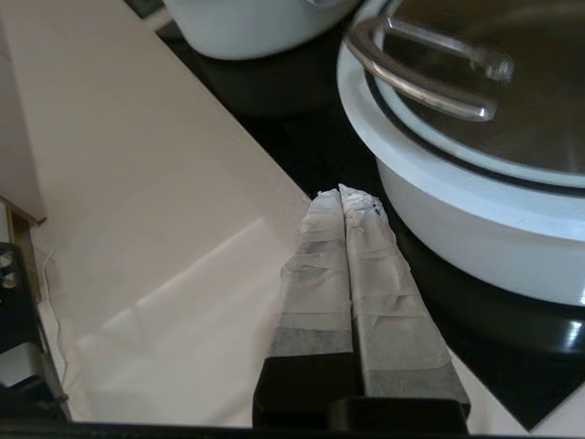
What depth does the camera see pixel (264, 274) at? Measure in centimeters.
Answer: 36.4 cm.
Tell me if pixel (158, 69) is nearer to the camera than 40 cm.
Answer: No.
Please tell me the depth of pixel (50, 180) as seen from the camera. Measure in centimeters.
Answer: 54.4 cm.
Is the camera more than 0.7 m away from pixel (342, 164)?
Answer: No.
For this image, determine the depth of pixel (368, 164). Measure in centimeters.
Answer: 39.1 cm.
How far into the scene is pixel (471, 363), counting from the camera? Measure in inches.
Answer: 10.4 in.
